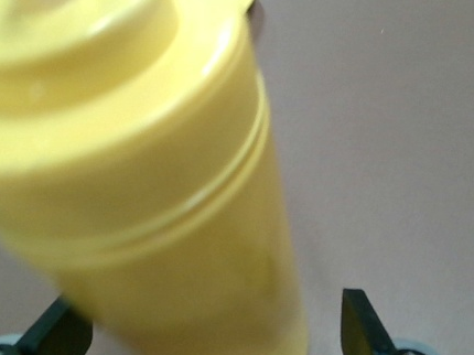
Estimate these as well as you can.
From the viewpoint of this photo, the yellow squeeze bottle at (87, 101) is 6.2 centimetres away.
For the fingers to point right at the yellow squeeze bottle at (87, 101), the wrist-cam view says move up.
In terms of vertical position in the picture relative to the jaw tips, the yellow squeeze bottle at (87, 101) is further up.
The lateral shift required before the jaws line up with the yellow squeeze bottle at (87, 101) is 1.4 centimetres left.
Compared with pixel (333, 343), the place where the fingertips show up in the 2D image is higher.
